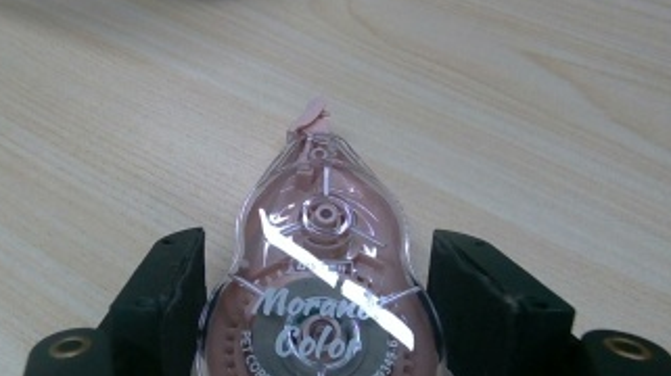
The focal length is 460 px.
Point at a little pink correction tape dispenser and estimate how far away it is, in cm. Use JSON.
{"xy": [322, 368], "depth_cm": 7.8}
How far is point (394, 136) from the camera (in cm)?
14.0
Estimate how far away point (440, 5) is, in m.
0.170
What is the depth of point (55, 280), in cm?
11.9
